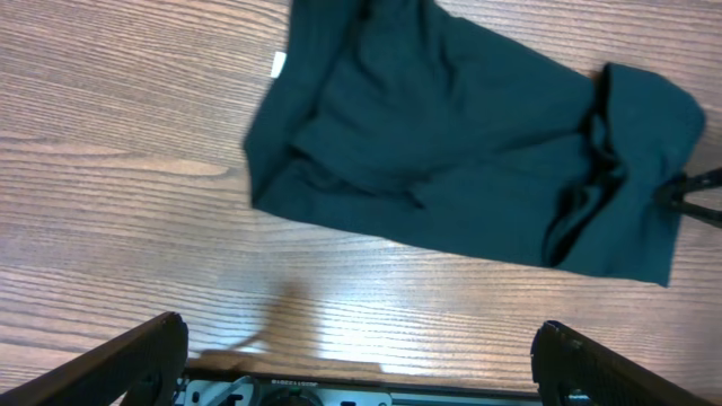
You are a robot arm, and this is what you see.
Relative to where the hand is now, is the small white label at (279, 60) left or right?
Left

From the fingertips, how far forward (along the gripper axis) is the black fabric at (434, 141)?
28.9 centimetres

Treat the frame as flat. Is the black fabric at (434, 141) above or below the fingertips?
Above

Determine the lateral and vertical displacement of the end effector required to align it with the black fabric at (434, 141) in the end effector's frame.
Right by 7.3 centimetres, down by 3.5 centimetres

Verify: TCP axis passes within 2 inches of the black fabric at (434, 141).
No

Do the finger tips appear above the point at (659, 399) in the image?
Yes

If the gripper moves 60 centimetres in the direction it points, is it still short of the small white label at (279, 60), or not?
No

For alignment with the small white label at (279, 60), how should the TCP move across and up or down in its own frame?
Left by 8.0 centimetres, up by 4.1 centimetres

